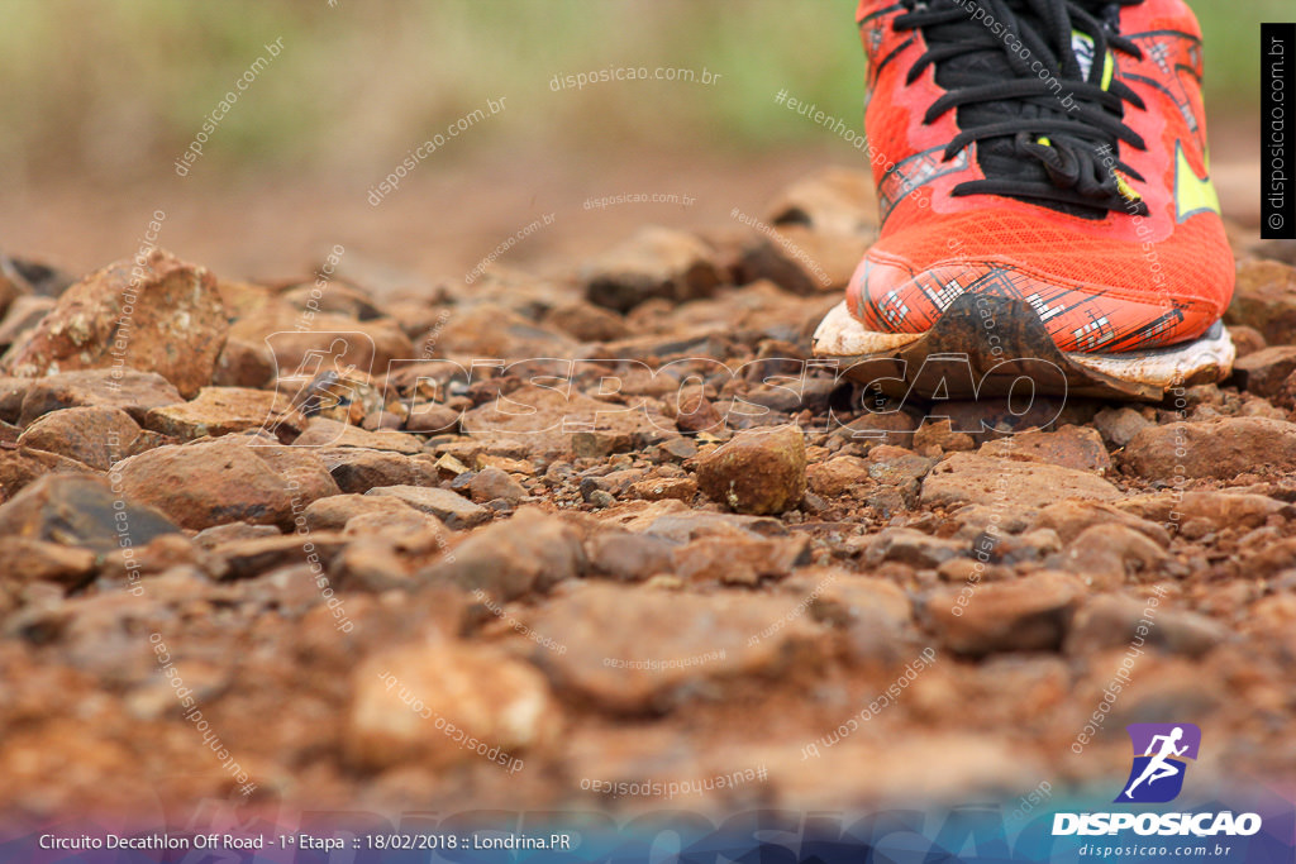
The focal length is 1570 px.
> From where this photo was taken, how far away is the yellow logo on shoe @ 1192,187 (cm)?
47.8 cm
